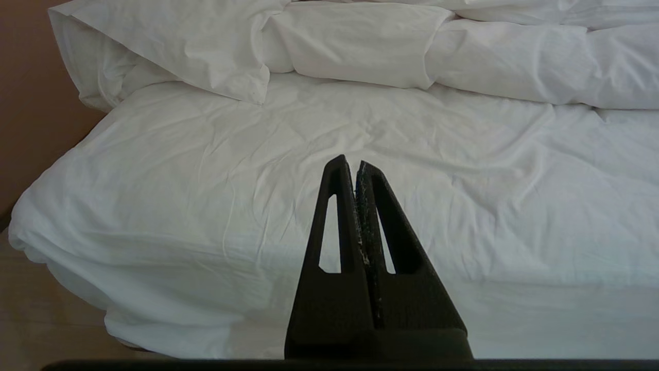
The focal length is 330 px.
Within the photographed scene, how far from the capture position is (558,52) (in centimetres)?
62.5

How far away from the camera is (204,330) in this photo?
1.873 feet

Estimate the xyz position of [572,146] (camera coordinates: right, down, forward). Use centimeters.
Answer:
(40.7, -6.9, 55.2)

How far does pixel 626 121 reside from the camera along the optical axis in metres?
0.609

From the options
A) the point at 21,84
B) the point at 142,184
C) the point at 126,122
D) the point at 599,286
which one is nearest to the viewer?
the point at 599,286

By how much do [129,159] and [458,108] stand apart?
23.14 inches

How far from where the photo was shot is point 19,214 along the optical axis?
49.3cm

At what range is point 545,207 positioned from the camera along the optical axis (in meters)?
0.457

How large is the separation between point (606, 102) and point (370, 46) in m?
0.463

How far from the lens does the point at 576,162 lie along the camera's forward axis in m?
0.523

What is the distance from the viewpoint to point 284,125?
1.968 feet

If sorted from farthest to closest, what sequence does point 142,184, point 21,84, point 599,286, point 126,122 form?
point 21,84, point 126,122, point 142,184, point 599,286

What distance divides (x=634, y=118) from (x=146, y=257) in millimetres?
875

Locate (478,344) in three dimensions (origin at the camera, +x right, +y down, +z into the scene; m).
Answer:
(0.228, 0.241, 0.507)

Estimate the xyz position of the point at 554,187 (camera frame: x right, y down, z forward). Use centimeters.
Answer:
(32.8, -0.1, 48.2)

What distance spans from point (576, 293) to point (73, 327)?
117.5 cm

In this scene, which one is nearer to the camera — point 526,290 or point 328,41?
point 526,290

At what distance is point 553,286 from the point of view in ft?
1.409

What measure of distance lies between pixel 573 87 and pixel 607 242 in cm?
33.6

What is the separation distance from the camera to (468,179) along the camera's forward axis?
492mm

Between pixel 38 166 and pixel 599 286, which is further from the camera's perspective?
pixel 38 166

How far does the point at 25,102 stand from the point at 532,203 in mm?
1655

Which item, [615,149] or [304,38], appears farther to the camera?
[304,38]
